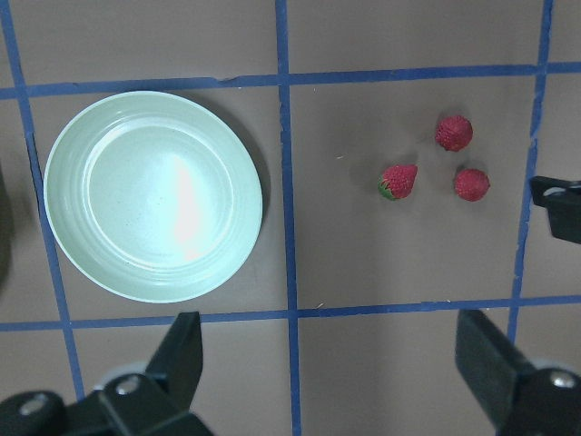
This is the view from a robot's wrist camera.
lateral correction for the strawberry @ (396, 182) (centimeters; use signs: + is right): +7
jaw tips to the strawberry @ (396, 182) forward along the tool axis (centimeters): 24
